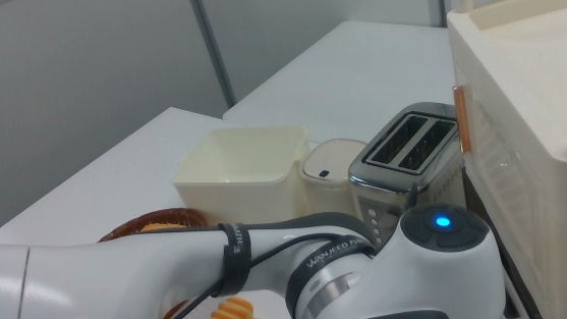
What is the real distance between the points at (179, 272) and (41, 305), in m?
0.13
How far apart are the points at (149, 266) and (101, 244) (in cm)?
4.0
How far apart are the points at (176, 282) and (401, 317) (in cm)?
18.1
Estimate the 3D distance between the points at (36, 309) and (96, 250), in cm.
6.6
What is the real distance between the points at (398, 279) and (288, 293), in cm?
12.0
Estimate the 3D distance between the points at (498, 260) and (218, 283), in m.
0.24
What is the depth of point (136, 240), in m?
0.48
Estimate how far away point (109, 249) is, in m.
0.45
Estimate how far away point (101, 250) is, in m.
0.44
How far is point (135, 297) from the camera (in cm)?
42.1
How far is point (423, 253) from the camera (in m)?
0.48
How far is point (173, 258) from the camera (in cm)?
48.8
